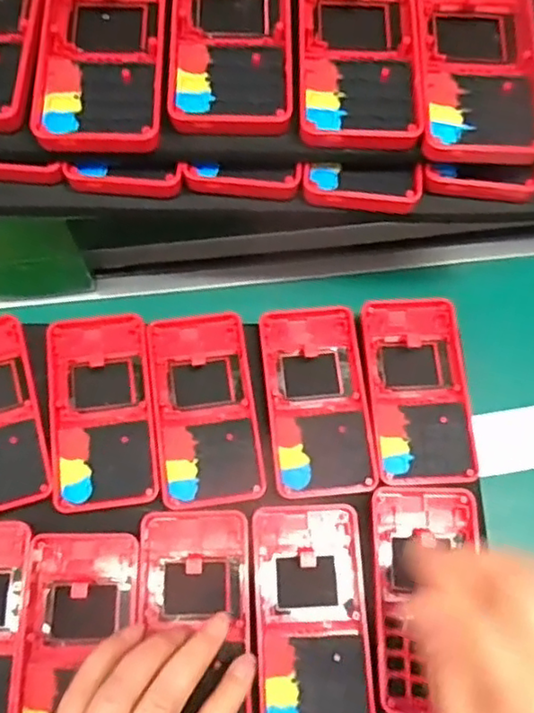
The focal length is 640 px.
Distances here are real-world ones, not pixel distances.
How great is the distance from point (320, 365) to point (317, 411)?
39mm

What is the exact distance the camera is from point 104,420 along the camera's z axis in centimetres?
39.5

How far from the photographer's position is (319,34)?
0.358 meters

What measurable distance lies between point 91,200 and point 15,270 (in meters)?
0.102

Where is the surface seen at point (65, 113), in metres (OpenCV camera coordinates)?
(-0.101, -0.121, 0.324)

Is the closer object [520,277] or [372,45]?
[372,45]

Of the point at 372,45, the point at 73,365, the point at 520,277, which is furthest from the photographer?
the point at 520,277

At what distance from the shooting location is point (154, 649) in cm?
31.4

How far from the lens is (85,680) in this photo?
31.2cm

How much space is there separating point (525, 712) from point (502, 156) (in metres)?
0.255

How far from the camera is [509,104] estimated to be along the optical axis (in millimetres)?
334

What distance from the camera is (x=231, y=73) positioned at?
0.337m

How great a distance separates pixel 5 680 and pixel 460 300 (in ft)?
1.293

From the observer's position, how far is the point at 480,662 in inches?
10.65

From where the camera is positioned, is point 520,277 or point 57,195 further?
point 520,277

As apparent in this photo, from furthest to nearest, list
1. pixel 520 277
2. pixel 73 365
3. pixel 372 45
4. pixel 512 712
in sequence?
pixel 520 277, pixel 73 365, pixel 372 45, pixel 512 712

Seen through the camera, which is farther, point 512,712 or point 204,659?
point 204,659

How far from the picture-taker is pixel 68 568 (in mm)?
362

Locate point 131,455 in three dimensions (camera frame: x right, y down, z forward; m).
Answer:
(-0.082, 0.060, 0.385)

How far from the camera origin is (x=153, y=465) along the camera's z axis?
38.1 cm

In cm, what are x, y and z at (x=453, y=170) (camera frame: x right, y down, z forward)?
(10.0, -9.9, 34.7)

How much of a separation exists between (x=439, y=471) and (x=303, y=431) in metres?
0.086

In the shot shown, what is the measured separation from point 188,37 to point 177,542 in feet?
0.915
